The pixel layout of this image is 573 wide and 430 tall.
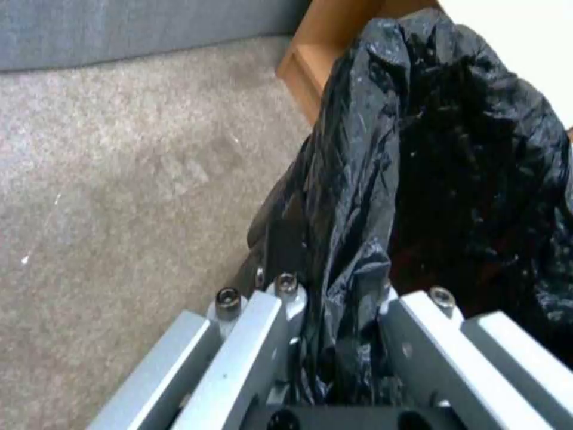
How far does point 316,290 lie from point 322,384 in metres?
0.023

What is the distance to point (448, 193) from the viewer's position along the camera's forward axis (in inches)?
7.67

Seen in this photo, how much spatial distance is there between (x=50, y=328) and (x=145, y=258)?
0.099 m

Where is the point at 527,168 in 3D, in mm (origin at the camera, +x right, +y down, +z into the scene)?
(146, -20, 173)

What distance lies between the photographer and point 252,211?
455mm

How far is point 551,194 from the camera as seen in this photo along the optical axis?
17.3 centimetres

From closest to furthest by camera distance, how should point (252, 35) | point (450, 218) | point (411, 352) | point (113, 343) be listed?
point (411, 352) → point (450, 218) → point (113, 343) → point (252, 35)

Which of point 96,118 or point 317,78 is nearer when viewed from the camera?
point 96,118

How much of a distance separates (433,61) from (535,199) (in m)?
0.096

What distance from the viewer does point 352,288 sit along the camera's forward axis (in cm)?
10.5

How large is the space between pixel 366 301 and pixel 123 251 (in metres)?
0.309

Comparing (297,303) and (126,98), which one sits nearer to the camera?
(297,303)

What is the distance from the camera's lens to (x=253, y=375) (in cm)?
7.4

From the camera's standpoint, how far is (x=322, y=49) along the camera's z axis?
2.145 feet

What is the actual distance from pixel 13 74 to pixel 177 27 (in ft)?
0.696

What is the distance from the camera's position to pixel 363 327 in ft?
0.326

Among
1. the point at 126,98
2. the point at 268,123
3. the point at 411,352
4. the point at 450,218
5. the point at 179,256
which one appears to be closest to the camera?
the point at 411,352

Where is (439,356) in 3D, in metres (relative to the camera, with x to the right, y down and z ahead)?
(0.039, 0.028, 0.073)

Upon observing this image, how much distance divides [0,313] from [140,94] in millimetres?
262

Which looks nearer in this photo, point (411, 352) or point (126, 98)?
point (411, 352)

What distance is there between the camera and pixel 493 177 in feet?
0.597

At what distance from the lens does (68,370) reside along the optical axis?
262 mm

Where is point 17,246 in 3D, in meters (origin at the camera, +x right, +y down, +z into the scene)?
(-0.257, 0.025, 0.275)
